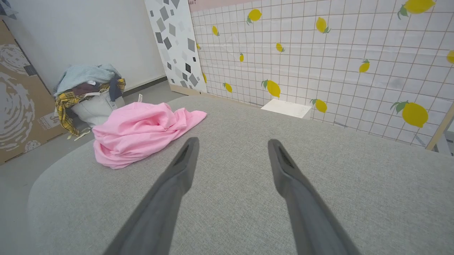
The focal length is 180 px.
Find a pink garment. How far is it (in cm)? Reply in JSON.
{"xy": [142, 126], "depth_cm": 35.2}
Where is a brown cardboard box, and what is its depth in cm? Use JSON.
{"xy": [30, 126], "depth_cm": 122.3}
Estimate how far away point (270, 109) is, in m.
0.899
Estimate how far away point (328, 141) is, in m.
0.326
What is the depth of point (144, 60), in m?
1.868
